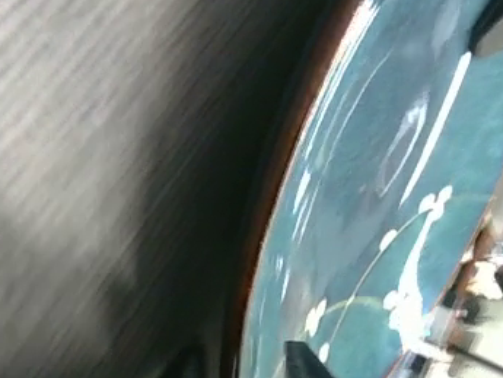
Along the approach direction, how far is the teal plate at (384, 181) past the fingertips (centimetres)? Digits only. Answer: 7.1
